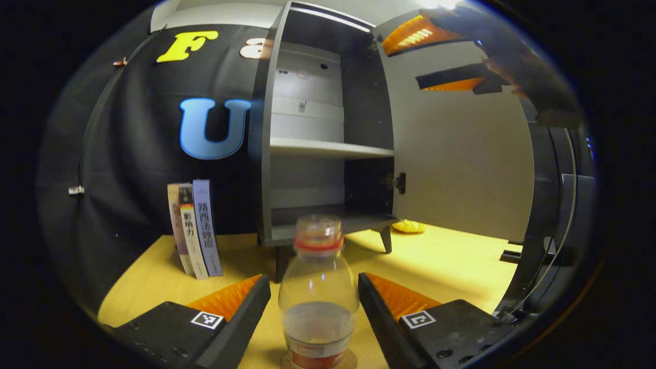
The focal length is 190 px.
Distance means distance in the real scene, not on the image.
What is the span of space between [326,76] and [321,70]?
0.043 m

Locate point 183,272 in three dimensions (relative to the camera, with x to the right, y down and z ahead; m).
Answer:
(-0.379, 0.269, 0.332)

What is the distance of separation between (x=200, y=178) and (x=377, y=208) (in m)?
0.672

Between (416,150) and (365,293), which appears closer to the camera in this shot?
(365,293)

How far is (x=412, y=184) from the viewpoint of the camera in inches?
18.10

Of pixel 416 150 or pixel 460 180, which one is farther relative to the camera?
pixel 416 150

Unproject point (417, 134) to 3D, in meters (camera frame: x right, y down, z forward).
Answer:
(0.236, -0.147, 0.431)

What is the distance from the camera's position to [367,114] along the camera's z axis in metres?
0.616

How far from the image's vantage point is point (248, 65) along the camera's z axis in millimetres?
685

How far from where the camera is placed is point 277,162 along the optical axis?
603 millimetres

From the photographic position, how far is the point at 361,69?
607mm

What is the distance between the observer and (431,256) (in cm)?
49.4

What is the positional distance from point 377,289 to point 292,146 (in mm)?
302

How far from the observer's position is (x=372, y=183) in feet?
1.946

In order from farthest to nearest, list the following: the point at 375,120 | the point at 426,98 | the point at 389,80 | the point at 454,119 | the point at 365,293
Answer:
the point at 375,120, the point at 389,80, the point at 426,98, the point at 454,119, the point at 365,293

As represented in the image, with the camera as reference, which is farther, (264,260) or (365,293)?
(264,260)

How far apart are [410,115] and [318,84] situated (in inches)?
17.34

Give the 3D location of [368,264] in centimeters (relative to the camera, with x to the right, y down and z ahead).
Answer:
(12.0, 25.5, 47.8)

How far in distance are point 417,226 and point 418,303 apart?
66.4cm

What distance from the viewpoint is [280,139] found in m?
0.329

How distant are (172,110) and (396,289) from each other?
91.9cm

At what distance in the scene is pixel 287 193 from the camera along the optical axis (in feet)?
2.057

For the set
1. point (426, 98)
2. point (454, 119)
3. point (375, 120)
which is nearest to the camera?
point (454, 119)
